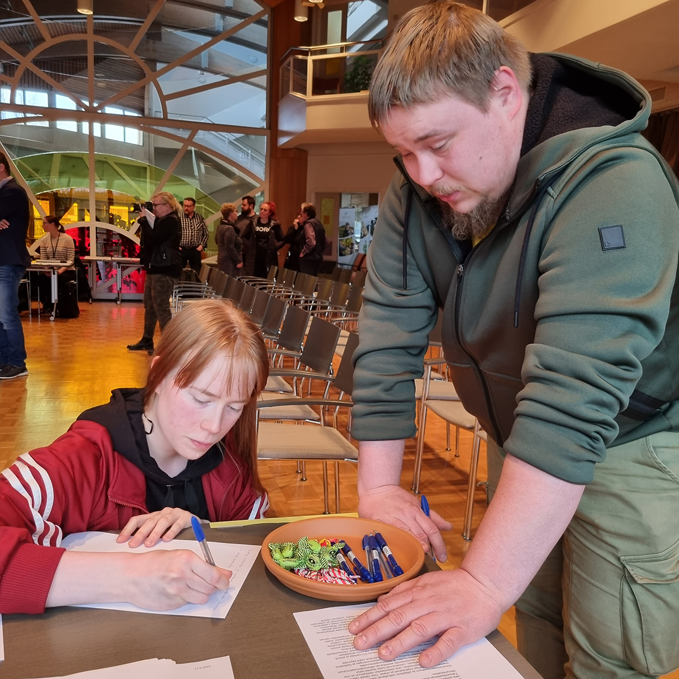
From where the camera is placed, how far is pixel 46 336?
23.8 ft

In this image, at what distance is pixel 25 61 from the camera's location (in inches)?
437

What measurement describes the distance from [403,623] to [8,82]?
1283 centimetres

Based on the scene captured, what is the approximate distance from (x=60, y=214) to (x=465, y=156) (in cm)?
1206

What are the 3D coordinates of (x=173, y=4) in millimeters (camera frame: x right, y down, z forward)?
(-3204, -6468, 12055)

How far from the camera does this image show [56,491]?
1114mm

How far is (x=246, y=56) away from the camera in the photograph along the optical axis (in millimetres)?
12523

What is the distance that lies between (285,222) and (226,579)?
1235cm

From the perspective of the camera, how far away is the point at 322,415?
317cm

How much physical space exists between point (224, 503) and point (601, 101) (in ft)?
3.66

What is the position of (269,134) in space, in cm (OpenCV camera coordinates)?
(-142, -415, 1263)

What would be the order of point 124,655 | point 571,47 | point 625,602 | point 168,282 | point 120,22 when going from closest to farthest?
point 124,655 < point 625,602 < point 571,47 < point 168,282 < point 120,22

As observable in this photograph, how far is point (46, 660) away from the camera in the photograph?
76cm

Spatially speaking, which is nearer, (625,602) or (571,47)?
(625,602)

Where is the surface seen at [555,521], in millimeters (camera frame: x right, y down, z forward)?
(296, 250, 854)

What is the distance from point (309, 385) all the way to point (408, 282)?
324 cm

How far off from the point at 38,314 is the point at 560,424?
9.20 metres

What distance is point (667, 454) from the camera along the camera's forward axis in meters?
0.98

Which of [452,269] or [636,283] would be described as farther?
[452,269]

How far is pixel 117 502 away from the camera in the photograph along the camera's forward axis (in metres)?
1.23

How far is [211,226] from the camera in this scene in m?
12.6

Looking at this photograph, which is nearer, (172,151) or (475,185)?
(475,185)

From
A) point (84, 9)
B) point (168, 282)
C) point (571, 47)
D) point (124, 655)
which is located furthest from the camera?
point (84, 9)
